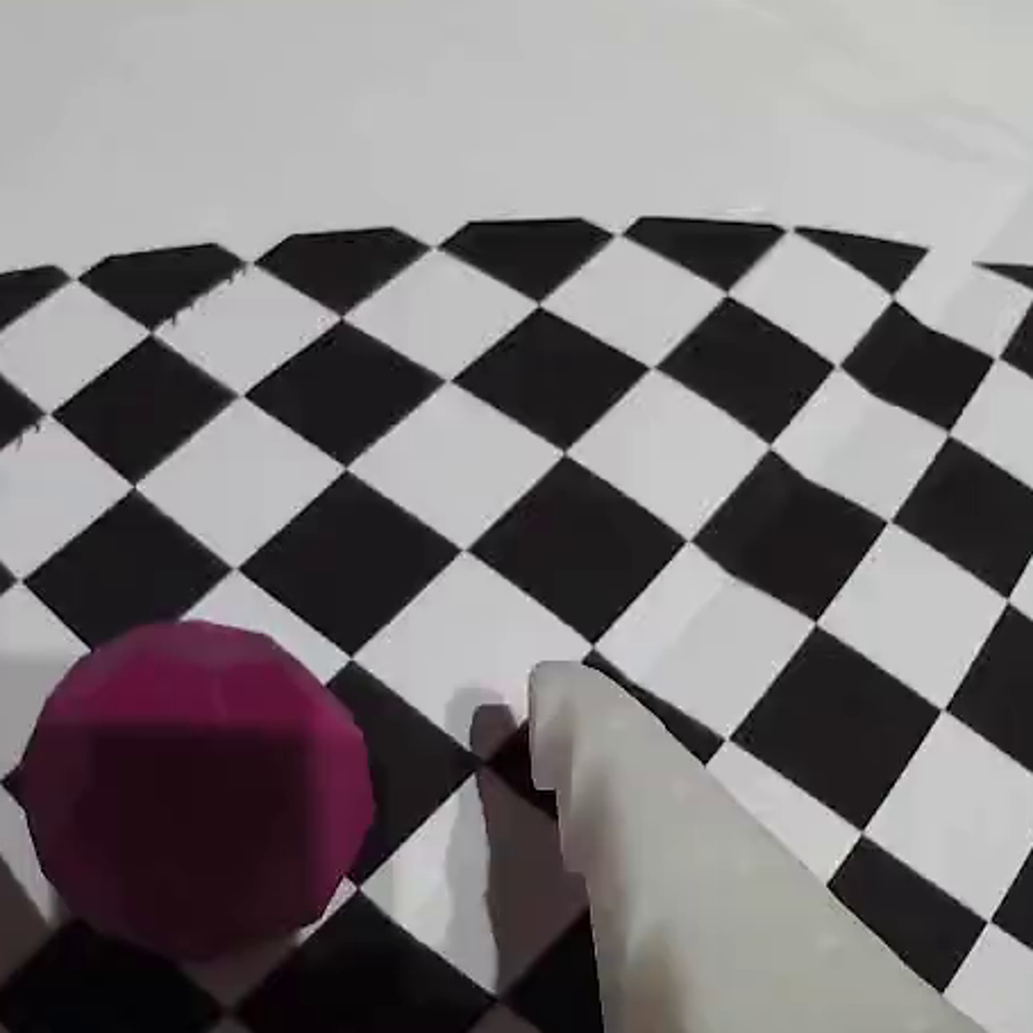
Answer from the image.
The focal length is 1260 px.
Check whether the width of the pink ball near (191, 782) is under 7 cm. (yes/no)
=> yes
